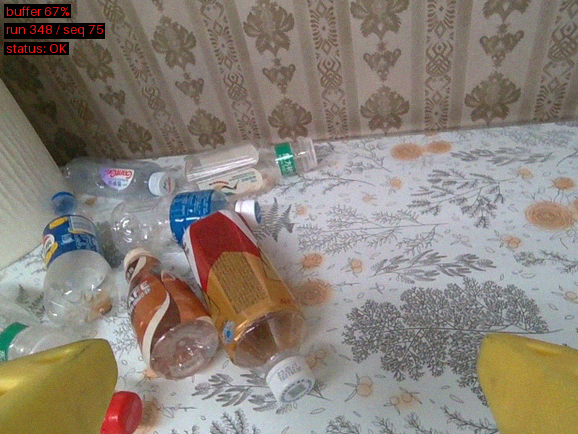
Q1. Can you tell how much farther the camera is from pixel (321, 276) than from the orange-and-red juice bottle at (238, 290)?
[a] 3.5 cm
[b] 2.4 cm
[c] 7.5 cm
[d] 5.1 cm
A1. [c] 7.5 cm

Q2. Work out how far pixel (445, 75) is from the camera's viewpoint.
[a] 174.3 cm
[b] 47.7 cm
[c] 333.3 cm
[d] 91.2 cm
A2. [b] 47.7 cm

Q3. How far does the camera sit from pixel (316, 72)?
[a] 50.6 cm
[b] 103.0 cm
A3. [a] 50.6 cm

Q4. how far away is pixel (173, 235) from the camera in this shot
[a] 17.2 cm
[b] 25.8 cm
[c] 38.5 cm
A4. [c] 38.5 cm

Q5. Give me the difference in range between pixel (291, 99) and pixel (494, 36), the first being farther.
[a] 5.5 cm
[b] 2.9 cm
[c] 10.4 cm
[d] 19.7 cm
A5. [c] 10.4 cm

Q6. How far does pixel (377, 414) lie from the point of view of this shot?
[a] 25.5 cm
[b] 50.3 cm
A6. [a] 25.5 cm

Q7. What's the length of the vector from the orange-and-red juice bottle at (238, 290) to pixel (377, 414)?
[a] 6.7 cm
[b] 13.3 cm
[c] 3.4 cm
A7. [b] 13.3 cm

